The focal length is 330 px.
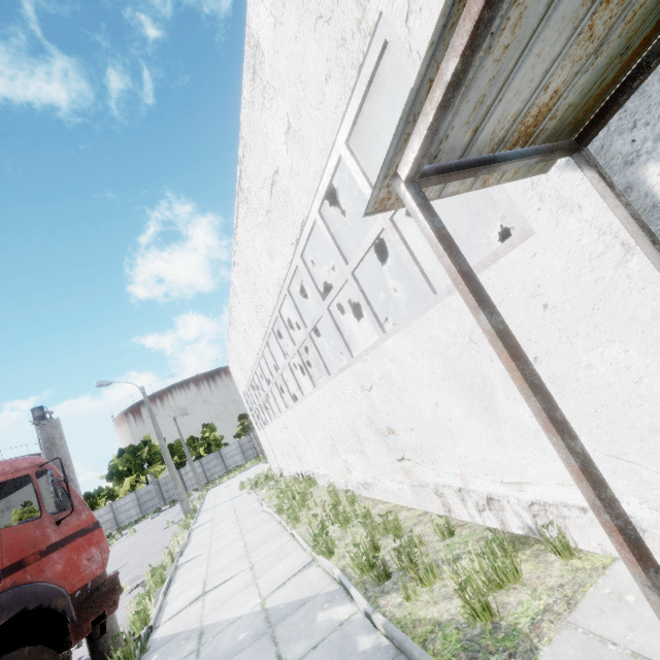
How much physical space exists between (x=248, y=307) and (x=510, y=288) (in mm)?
9756

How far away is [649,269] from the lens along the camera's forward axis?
2.03m

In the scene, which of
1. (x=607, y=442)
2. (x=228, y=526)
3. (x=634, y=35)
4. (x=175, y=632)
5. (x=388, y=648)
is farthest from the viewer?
(x=228, y=526)

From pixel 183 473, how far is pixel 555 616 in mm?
53194

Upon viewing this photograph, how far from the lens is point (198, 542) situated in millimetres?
11945

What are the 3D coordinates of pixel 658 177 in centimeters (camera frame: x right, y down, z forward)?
(185, -86, 186)

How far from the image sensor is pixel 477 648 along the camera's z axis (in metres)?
2.68

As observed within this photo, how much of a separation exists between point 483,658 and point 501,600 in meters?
0.58

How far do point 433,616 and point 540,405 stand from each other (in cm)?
323

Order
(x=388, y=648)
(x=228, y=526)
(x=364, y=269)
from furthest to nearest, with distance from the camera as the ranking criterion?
(x=364, y=269), (x=228, y=526), (x=388, y=648)

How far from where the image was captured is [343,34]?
3.49 meters

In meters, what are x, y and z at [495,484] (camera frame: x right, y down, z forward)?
(1.93, 1.80, 3.85)

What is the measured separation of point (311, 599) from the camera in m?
4.59

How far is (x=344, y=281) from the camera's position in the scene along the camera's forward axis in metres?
5.29

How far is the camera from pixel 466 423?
12.8 feet

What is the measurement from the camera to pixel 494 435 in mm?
3600

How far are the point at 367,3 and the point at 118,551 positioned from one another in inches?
1169

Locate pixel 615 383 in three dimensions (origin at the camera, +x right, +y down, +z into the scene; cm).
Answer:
(208, 39, 240)

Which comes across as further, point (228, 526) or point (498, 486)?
point (228, 526)

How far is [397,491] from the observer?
619 cm

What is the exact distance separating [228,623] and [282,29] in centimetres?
862

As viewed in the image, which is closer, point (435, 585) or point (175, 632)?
point (435, 585)

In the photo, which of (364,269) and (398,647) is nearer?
(398,647)
